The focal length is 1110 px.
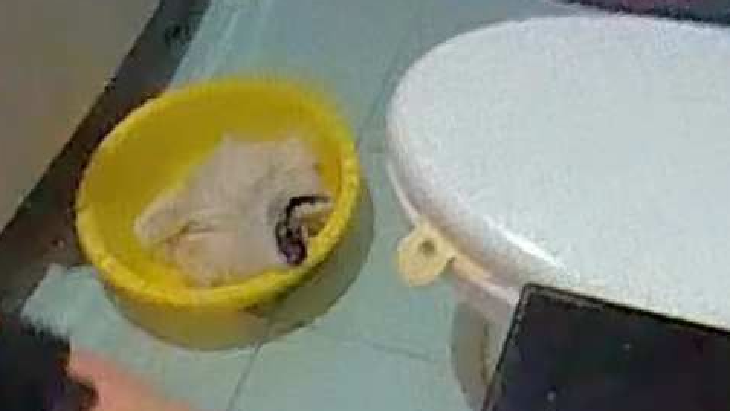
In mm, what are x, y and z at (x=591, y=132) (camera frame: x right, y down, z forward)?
(275, -89, 1329)

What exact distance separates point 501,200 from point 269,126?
30.8 centimetres

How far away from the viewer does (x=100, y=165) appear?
145.3cm

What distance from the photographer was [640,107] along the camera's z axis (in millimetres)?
1286

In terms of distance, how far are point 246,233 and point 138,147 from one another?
19.5cm

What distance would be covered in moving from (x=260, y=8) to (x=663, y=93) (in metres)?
0.894

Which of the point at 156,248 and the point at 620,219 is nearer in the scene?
the point at 620,219

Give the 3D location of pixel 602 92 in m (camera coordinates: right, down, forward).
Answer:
(0.281, -0.134, 1.297)

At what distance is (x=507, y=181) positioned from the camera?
53.53 inches

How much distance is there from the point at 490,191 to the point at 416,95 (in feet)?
0.572

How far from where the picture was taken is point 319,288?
138.5 cm

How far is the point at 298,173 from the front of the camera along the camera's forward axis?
138.7cm

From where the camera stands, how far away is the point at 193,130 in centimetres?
143.4

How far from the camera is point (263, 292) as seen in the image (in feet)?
4.547

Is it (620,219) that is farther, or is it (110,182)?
(110,182)

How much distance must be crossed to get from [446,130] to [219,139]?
304 millimetres

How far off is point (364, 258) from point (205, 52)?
897 millimetres

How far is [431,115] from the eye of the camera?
129.8 cm

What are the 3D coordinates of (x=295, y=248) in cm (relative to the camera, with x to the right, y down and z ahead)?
(-8.5, 5.2, 137.1)

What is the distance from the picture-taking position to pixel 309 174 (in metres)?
1.386
